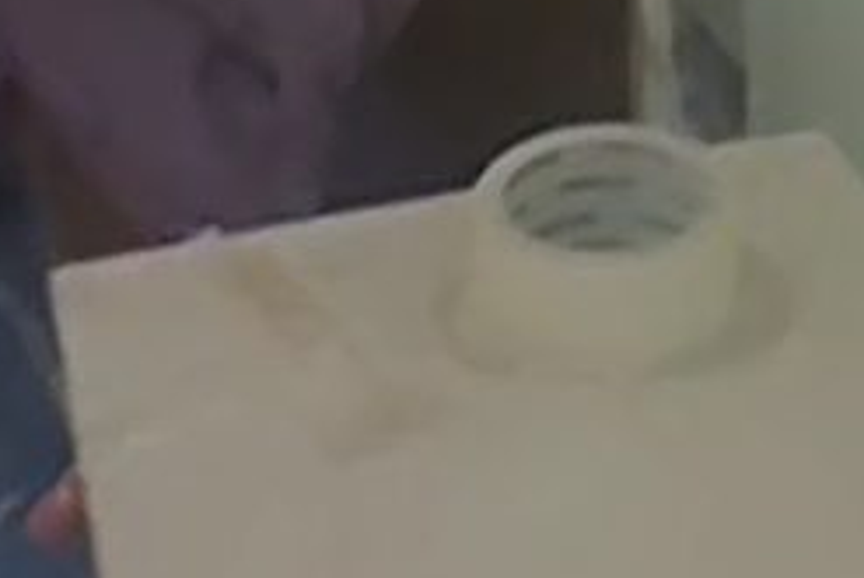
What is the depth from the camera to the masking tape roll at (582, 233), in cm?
86.0
